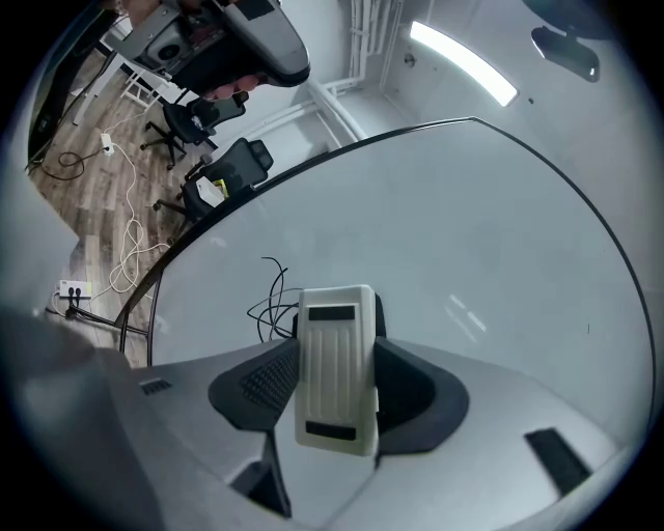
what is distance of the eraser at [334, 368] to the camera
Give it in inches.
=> About 3.4 in.
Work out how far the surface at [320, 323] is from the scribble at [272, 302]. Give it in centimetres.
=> That's roughly 7.6 cm.
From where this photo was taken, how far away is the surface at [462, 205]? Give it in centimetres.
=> 14.2 cm or so.
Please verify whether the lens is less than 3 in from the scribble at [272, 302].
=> No
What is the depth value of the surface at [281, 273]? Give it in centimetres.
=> Roughly 16.4 cm.
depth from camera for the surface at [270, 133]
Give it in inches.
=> Looks like 75.4 in.
